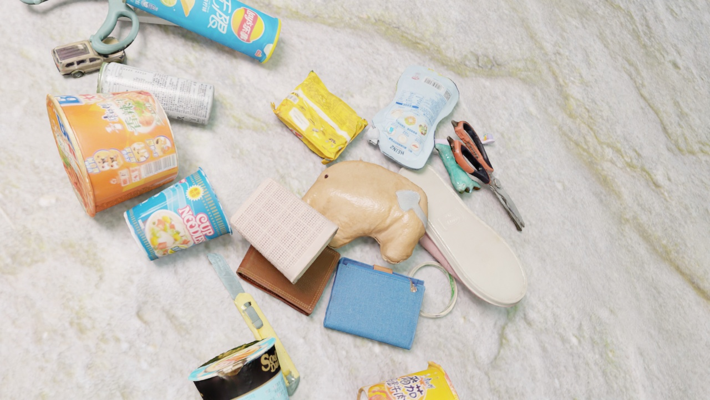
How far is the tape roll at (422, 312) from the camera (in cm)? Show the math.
Endpoints: (426, 261), (443, 317)
Actual size ≈ 8.9 cm
Size in pixels = √((443 - 426)² + (317 - 261)²) = 59 px
Focal length ≈ 510 px
Distance from the camera = focal length · actual size / size in pixels = 510 · 8.9 / 59 = 76.9 cm
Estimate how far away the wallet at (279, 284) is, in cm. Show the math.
Endpoints: (250, 245), (325, 286)
Actual size ≈ 12.1 cm
Size in pixels = √((325 - 250)² + (286 - 245)²) = 85 px
Distance from the camera = focal length · actual size / size in pixels = 510 · 12.1 / 85 = 72.6 cm
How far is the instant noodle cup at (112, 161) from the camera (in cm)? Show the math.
Endpoints: (48, 94), (91, 216)
Actual size ≈ 16.0 cm
Size in pixels = √((91 - 48)² + (216 - 94)²) = 129 px
Distance from the camera = focal length · actual size / size in pixels = 510 · 16.0 / 129 = 63.3 cm
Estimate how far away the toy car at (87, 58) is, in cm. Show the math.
Endpoints: (56, 66), (123, 50)
Actual size ≈ 9.5 cm
Size in pixels = √((123 - 56)² + (66 - 50)²) = 69 px
Distance from the camera = focal length · actual size / size in pixels = 510 · 9.5 / 69 = 70.2 cm
